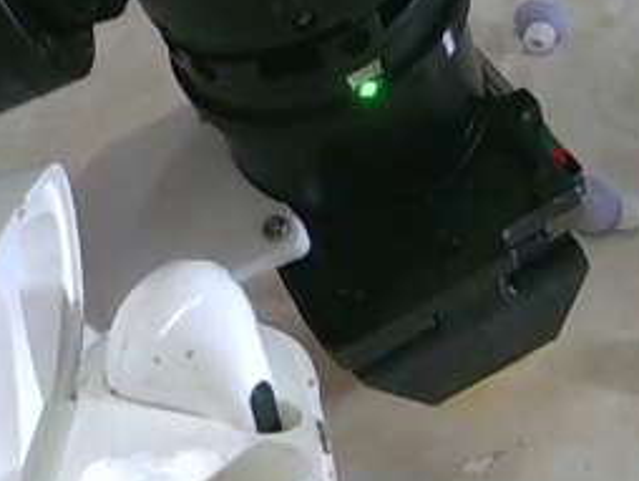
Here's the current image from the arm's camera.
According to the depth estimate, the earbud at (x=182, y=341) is 8 cm from the camera.
